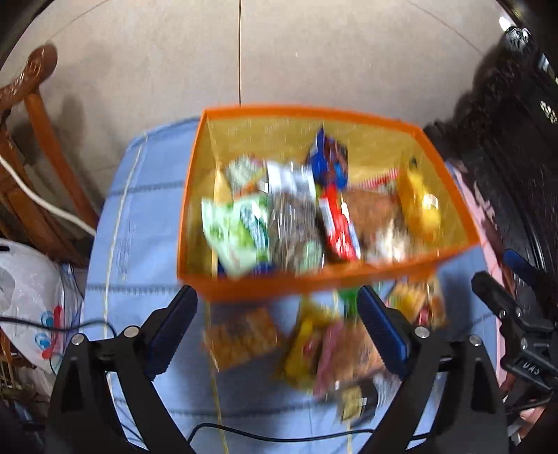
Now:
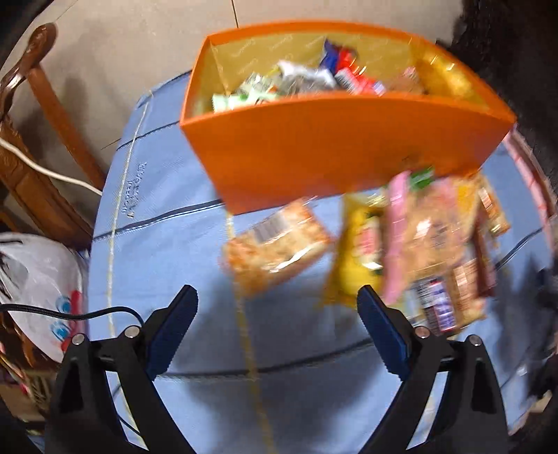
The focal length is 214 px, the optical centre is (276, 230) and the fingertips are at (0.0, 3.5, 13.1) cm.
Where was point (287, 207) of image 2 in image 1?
[254, 314]
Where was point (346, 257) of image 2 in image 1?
[292, 352]
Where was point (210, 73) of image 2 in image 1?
[203, 150]
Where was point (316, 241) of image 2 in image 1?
[270, 342]
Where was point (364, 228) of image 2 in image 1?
[309, 338]
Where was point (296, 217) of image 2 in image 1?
[259, 324]
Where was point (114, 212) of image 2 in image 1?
[107, 268]
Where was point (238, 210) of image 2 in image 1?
[216, 301]
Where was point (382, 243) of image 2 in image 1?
[319, 351]
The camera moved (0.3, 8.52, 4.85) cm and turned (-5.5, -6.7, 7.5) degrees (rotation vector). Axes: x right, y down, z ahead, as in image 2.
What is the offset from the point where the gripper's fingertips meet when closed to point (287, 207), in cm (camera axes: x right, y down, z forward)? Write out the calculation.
In image 1: (254, 314)
Lens distortion: small
Corrected for the turn = (254, 314) rotated by (5.5, 6.7, -7.5) degrees = (289, 291)
Shift in y = 291 - 207 = 84 px
Pixels from centre = 291 - 230 = 61 px
Depth = (focal length * move down - pixels from centre * move ahead) / shift = (214 * 8.52 - 61 * 4.85) / 84 = (1823.28 - 295.85) / 84 = 1527.43 / 84 = 18.2 cm
Right of the camera = (x - centre x) * depth / focal length = (287 - 276) * 18.2 / 214 = 0.9 cm
Down from the camera = (y - centre y) * depth / focal length = (207 - 230) * 18.2 / 214 = -2.0 cm
From the fingertips = (right, down, depth) - fingertips = (0.9, -2.0, 18.2) - (0.0, 3.5, 13.1) = (0.9, -5.5, 5.1) cm
Between the fingers? no
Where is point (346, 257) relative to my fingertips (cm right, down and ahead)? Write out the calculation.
In image 1: (292, 352)
Lens distortion: too large to triangulate
Depth by eye ~ 15.4 cm
Right of the camera ~ 5.2 cm
Down from the camera ~ 2.0 cm
From the fingertips = (right, down, depth) - fingertips = (5.2, 2.0, 15.4) - (0.0, 3.5, 13.1) = (5.2, -1.5, 2.3) cm
Between the fingers? no
